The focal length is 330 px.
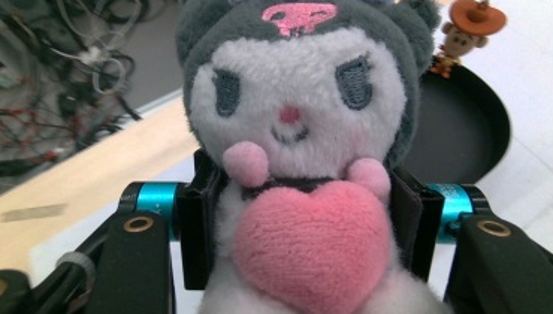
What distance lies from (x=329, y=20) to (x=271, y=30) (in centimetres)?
1.2

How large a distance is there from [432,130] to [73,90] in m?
1.232

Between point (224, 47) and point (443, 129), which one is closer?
point (224, 47)

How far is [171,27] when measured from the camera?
1.302m

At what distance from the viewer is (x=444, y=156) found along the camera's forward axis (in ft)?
1.101

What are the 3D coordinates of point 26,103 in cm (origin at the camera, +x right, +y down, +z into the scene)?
(-92.1, -19.5, 114.5)

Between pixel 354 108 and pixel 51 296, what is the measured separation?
0.064m

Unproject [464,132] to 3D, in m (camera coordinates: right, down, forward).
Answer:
(0.197, -0.026, 0.347)

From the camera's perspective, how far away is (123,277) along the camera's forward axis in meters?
0.053

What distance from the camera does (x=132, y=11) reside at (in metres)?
1.333

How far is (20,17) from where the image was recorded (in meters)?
1.044

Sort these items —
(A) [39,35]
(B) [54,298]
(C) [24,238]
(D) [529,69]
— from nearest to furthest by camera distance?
1. (B) [54,298]
2. (C) [24,238]
3. (D) [529,69]
4. (A) [39,35]

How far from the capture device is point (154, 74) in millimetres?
1194

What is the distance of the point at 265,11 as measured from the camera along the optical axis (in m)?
0.072

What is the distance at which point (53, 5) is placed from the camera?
109.0cm

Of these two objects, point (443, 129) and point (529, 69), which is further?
point (529, 69)

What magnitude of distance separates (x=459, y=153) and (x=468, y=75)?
8.4 centimetres

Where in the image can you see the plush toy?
[305,153]
